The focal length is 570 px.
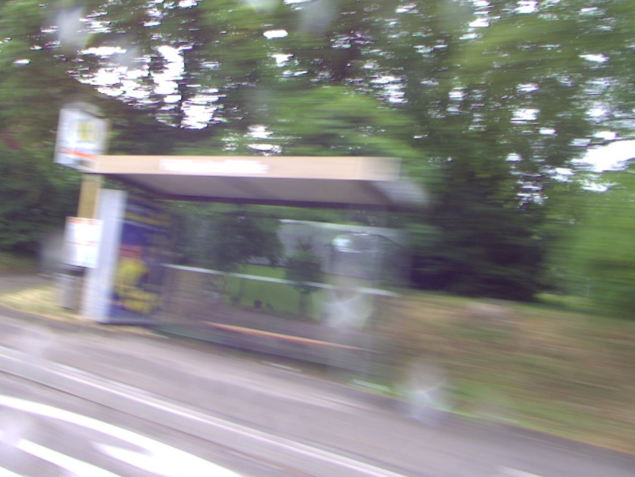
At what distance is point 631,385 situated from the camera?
24.5 ft

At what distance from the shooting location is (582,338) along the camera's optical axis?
8.59m

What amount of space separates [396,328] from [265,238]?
8.14ft

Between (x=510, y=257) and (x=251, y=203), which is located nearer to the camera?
(x=251, y=203)

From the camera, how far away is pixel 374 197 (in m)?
6.56

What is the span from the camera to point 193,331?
9.17 m

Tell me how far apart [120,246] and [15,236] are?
10414 millimetres

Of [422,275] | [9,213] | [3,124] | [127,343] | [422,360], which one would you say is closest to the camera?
[127,343]

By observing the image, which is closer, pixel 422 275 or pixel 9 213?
pixel 9 213

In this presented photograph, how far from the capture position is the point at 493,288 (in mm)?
17458

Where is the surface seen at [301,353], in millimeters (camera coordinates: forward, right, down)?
(8407, -258, 1635)

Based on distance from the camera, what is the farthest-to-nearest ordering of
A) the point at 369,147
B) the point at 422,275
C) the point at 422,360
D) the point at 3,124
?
the point at 422,275, the point at 3,124, the point at 369,147, the point at 422,360

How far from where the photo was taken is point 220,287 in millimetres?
10459

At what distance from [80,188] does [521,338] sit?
14.1m

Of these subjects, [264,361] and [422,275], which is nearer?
[264,361]

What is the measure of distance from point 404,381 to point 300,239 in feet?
8.92

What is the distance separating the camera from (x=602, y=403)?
721 centimetres

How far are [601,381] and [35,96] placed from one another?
10176 millimetres

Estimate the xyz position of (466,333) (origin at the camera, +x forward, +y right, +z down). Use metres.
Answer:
(8.73, 2.16, 1.35)

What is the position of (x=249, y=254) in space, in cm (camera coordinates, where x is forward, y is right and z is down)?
(1023, -125, 28)

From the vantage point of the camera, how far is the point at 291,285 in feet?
29.8

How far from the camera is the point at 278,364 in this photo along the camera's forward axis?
8.08 metres

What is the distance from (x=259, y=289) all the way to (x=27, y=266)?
31.1 feet
